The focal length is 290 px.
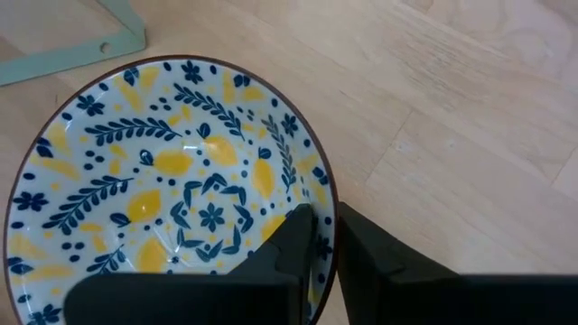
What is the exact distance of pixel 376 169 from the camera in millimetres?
148

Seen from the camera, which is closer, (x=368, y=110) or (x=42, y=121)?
(x=368, y=110)

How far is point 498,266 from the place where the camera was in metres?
0.13

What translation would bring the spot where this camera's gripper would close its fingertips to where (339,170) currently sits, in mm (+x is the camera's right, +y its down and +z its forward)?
(14, -15, 41)

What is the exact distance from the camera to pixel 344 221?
0.284ft

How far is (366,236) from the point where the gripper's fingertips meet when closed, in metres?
0.04

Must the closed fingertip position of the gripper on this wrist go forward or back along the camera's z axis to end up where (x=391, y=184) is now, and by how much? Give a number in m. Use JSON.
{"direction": "forward", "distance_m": 0.036}

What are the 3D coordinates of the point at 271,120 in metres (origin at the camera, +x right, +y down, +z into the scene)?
(-0.008, -0.017, 0.117)

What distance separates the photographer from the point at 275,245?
0.07m

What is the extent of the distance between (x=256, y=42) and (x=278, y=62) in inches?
0.71

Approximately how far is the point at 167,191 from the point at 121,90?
0.165 ft

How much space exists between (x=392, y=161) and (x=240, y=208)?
7.9 cm

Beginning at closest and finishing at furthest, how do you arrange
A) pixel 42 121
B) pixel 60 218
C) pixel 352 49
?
pixel 60 218 → pixel 352 49 → pixel 42 121

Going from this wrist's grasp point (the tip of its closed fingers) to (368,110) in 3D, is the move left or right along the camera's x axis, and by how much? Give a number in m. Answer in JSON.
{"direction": "right", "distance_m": 0.030}

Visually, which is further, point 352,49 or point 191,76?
point 352,49

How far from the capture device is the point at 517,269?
13.3 cm

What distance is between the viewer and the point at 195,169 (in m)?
0.14

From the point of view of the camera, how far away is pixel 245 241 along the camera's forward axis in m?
0.14

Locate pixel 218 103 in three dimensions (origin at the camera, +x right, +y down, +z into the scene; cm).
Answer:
(-3.1, -2.6, 12.5)

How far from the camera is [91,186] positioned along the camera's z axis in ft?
0.43

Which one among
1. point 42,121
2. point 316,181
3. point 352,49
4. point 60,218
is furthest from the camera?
point 42,121

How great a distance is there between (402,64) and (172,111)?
0.12 meters

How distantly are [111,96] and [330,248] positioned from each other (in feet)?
0.35

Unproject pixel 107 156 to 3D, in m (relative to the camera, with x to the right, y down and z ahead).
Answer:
(-0.083, -0.003, 0.132)

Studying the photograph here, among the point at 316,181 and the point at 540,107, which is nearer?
the point at 316,181

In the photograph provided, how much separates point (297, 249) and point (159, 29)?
0.17 m

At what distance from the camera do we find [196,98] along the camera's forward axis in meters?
0.13
